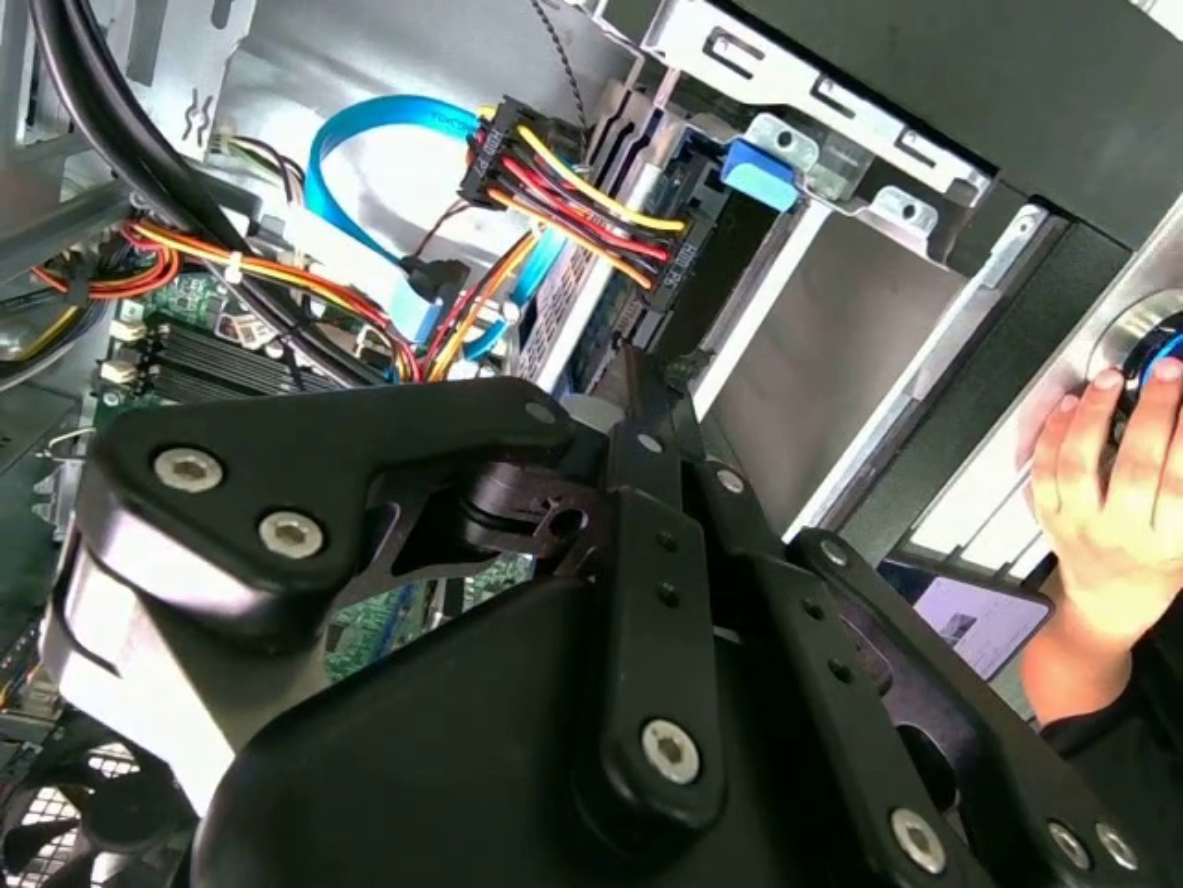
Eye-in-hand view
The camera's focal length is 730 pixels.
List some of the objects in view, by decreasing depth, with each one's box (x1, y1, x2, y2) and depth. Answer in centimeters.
green motherboard: [94, 274, 532, 681], 40.6 cm
black cooling fan: [0, 716, 196, 888], 31.4 cm
black cable: [100, 239, 140, 276], 27.9 cm
orange and red wire: [33, 229, 183, 300], 26.9 cm
orange and red wire: [421, 233, 538, 383], 26.6 cm
orange and red wire: [129, 222, 421, 383], 23.7 cm
black cable: [30, 0, 383, 387], 17.1 cm
orange and red wire: [503, 157, 671, 263], 16.3 cm
black power connector: [458, 96, 582, 211], 16.0 cm

